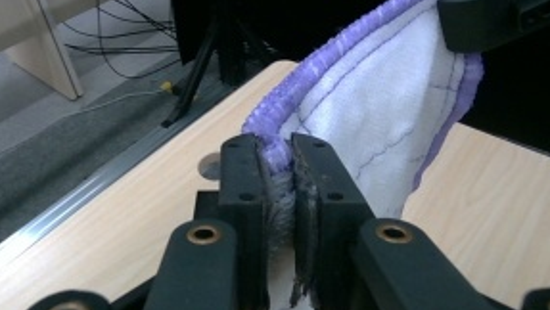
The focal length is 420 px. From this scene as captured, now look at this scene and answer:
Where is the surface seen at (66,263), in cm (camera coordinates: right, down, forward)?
(-22.0, 11.4, 42.4)

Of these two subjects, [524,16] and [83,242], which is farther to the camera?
[83,242]

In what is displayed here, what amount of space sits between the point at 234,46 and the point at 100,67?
684mm

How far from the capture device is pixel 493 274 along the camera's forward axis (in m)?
0.417

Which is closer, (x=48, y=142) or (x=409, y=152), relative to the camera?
(x=409, y=152)

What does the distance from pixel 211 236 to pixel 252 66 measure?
5.350 ft

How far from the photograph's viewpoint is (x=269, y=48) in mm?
1523

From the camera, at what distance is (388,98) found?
0.123m

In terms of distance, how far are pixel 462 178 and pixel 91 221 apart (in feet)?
1.412

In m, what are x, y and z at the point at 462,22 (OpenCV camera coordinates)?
(0.058, -0.042, 0.133)

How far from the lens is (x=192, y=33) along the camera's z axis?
1.514 meters

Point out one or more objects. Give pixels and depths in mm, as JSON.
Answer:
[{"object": "purple hem", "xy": [370, 27], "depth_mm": 128}]

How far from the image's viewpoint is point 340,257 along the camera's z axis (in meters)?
0.075

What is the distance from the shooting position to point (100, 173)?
4.385ft

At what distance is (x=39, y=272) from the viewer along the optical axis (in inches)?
16.42

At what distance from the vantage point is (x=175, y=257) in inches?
2.40

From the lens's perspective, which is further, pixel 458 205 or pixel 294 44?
pixel 294 44

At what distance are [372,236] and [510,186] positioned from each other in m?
0.492
